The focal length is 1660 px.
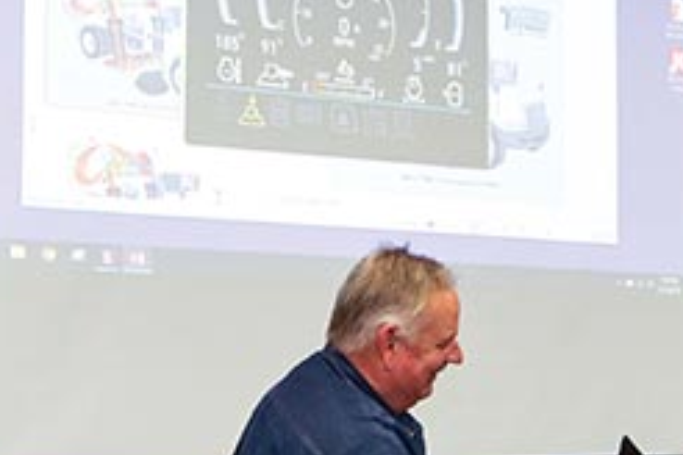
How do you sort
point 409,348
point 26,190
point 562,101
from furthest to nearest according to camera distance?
point 562,101
point 26,190
point 409,348

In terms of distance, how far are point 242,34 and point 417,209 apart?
0.69 metres

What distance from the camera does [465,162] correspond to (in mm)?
4755

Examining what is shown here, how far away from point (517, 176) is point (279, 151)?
0.76m

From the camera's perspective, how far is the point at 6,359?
4099mm

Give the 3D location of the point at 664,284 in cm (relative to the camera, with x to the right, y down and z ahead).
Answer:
(99, 17, 508)

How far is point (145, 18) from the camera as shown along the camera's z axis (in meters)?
4.35

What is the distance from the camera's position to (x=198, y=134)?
4390 millimetres

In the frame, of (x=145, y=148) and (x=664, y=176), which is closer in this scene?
(x=145, y=148)

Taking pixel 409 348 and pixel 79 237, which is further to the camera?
pixel 79 237

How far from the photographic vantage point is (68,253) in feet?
13.8

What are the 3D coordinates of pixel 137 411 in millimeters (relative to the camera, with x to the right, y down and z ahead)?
(-523, 474, 4267)

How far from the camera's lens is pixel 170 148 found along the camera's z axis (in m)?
4.35

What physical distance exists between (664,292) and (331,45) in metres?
1.32

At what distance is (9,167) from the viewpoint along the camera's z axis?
412 centimetres

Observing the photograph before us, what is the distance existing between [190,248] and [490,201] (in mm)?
926

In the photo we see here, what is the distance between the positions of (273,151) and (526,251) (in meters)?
0.84

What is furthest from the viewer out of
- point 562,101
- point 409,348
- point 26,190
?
point 562,101

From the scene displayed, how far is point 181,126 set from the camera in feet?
14.3

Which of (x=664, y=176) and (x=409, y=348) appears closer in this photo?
(x=409, y=348)

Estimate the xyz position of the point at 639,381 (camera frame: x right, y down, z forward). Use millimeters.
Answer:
(908, 468, 5014)

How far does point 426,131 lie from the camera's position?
4.71 metres

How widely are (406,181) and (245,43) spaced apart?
592 millimetres
